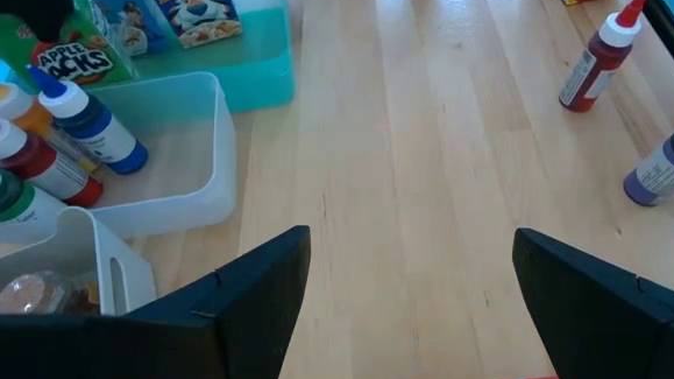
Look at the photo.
[request] Before grasping the blue bottle seen at [82, 114], what lateral and vertical alignment move is needed? (in cm)
[reply] left 24.3, up 0.1
[request] Let me know the depth of the blue bottle seen at [82, 114]. (in cm)
[reply] 29.4
[request] side-to-side offset of the white cap seen at [14, 137] from fingertips
(in cm)
[reply] left 27.4
